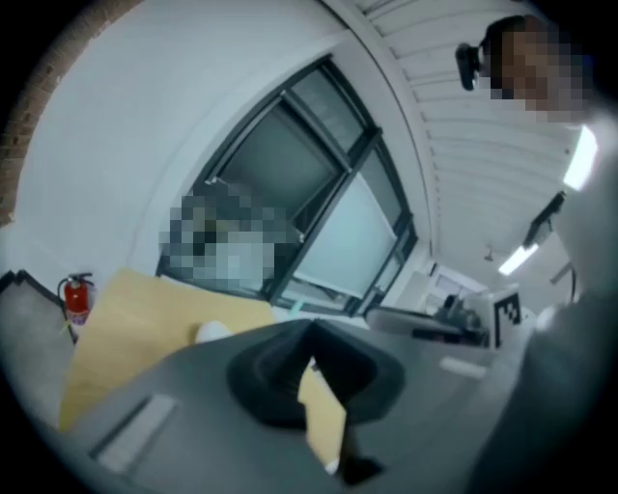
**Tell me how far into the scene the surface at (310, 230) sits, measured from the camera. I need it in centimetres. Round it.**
123 centimetres

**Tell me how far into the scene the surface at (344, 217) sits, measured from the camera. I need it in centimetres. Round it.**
150 centimetres

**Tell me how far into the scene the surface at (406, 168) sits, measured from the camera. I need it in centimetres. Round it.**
152 centimetres

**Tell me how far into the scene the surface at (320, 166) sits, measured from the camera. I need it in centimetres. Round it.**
124 centimetres

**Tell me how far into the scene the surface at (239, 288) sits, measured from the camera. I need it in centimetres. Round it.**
118 centimetres

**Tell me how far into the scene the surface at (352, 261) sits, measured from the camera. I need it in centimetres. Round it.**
184 centimetres

